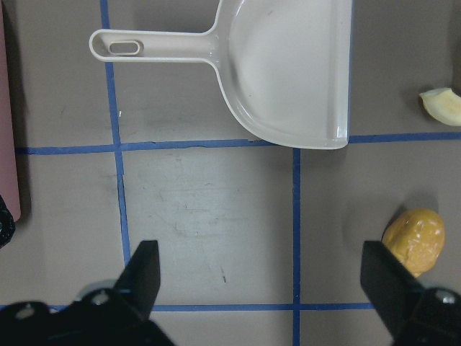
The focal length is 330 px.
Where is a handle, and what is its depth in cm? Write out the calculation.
Position in the image: (114, 46)
Opposite edges: (89, 46), (217, 47)
Size in pixels = sqrt((217 - 89)^2 + (47 - 46)^2) = 128 px
Physical size ≈ 14.5 cm
Depth = focal length * physical size / size in pixels = 330 * 14.5 / 128 = 37.4 cm
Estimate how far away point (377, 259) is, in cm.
12.3
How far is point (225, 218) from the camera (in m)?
0.45
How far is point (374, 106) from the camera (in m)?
0.43
